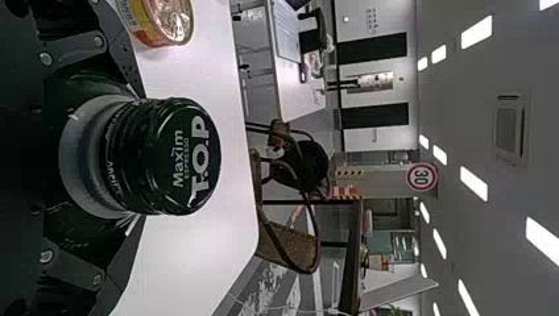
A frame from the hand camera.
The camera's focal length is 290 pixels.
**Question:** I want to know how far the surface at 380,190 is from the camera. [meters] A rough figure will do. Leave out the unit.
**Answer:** 6.1

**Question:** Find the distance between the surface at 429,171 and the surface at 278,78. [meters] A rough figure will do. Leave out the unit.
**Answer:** 4.1

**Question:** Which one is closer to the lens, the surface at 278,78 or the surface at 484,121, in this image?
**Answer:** surface at 278,78

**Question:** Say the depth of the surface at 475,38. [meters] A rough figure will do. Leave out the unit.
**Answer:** 4.1

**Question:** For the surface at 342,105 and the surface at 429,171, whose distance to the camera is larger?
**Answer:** surface at 342,105

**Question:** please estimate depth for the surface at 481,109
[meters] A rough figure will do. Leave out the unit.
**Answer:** 4.0

